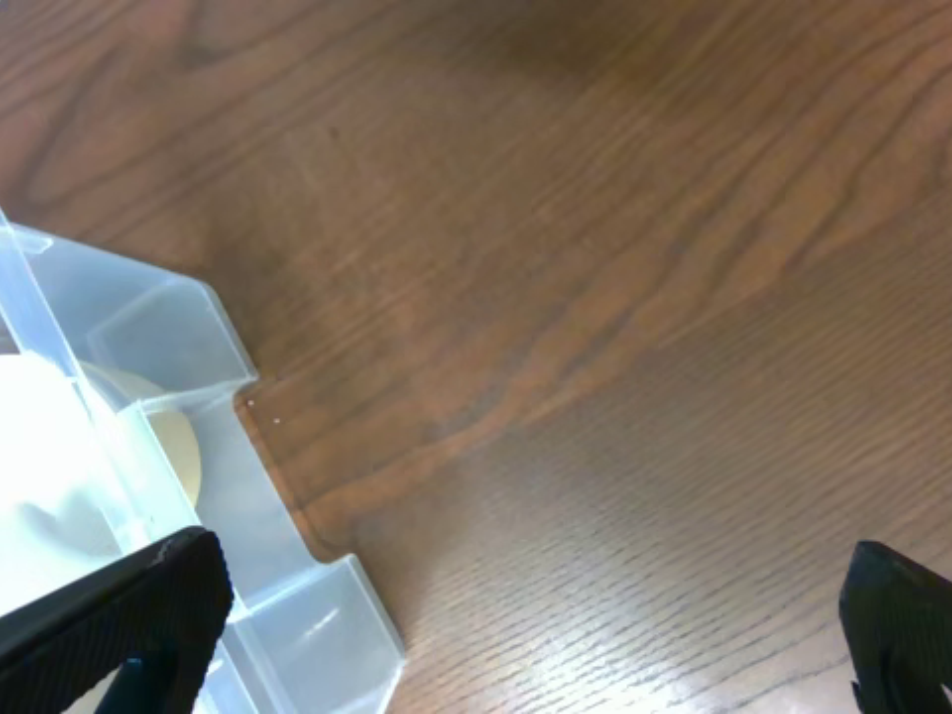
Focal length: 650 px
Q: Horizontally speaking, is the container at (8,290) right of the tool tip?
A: No
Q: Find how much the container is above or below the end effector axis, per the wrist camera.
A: 3 millimeters up
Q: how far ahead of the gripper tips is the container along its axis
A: 125 millimeters
